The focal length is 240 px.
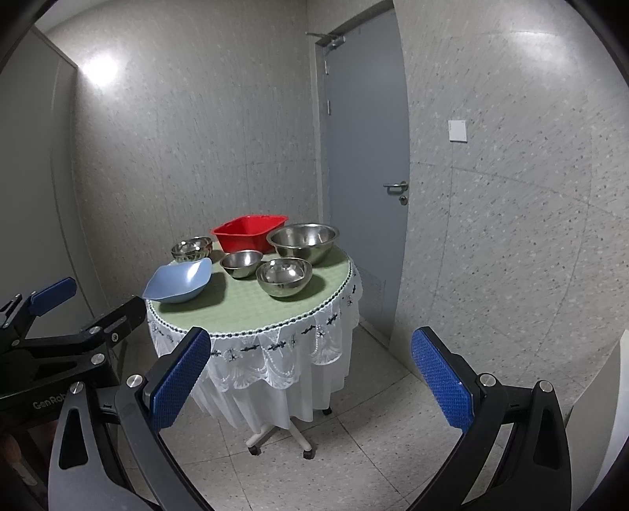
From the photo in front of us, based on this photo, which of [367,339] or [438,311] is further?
[367,339]

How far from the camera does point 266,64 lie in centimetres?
126.9

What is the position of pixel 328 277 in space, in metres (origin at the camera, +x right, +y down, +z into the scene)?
(0.035, 0.036, 0.591)

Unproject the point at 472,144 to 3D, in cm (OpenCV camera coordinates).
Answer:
(59.8, -44.4, 68.9)

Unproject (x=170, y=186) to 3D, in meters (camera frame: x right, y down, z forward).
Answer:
(-0.950, -0.502, 1.341)

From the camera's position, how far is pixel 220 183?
149.8 centimetres

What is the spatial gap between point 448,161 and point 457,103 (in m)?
0.25

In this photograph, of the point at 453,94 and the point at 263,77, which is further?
the point at 263,77

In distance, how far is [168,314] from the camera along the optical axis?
0.47m

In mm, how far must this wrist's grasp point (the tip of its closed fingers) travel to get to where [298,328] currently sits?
343

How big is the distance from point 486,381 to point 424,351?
0.04 metres

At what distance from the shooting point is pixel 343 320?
54.6cm

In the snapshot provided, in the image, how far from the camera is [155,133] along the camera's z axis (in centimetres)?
115.3

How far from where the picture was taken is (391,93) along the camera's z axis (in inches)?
38.64

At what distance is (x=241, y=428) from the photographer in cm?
100.1

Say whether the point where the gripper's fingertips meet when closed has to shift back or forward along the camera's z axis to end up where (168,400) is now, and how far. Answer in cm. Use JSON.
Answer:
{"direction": "back", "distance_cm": 6.3}

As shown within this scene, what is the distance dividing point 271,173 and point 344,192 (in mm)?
540

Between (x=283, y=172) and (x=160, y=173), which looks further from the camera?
(x=283, y=172)

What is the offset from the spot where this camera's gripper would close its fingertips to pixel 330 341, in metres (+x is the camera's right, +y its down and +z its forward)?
(0.032, 0.133, 0.371)

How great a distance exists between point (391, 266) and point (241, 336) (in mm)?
1147

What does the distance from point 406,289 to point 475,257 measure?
47.5cm

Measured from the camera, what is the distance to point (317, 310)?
0.48 meters

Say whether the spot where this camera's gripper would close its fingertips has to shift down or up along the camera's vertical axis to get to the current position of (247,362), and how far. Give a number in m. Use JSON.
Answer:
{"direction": "down", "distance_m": 0.163}

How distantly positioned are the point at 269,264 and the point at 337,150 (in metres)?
1.33

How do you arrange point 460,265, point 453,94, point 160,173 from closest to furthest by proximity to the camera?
point 453,94
point 460,265
point 160,173

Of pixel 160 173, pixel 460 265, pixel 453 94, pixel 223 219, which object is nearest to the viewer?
pixel 453 94

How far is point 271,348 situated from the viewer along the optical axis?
430 mm
